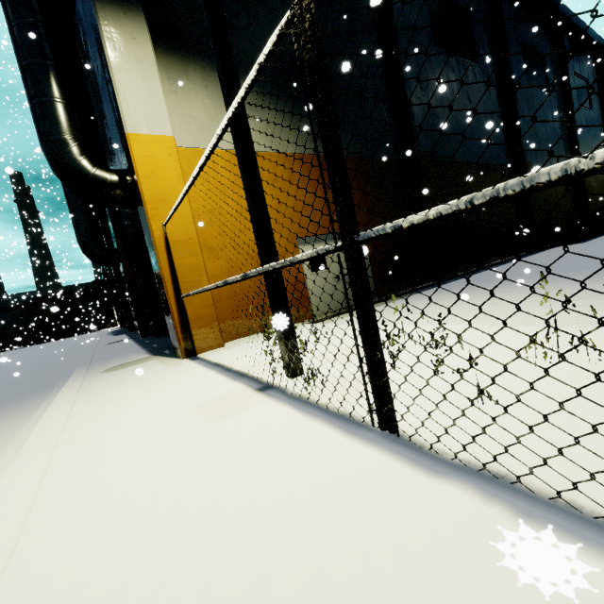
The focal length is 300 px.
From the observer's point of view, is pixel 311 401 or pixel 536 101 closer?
pixel 311 401

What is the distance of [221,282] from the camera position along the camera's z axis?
4.31 m

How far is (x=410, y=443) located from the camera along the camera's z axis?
1.97 meters

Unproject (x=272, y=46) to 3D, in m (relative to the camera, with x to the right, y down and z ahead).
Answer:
(-0.22, -1.91, 2.26)

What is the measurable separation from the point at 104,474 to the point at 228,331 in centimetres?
546

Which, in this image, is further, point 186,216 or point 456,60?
point 456,60

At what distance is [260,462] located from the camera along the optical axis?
211cm

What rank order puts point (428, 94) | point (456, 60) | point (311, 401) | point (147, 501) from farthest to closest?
point (456, 60) → point (428, 94) → point (311, 401) → point (147, 501)

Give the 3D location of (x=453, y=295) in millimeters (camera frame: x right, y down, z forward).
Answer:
(4177, -169, 8328)

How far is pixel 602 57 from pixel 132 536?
44598 millimetres

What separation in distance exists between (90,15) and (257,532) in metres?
10.2

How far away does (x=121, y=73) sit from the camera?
20.8 feet

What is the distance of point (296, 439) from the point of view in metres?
2.31

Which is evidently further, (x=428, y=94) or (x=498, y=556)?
(x=428, y=94)

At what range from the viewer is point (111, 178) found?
7.30 metres

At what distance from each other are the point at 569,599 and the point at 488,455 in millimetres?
762

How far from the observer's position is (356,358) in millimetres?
4016

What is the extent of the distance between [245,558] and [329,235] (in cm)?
932

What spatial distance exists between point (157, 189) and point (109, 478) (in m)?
5.98

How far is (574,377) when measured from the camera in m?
2.32

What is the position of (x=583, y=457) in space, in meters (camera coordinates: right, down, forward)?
(1.44, 0.79, 1.54)

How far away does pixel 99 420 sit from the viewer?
375cm

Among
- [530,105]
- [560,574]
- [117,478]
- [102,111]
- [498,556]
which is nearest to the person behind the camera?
[560,574]
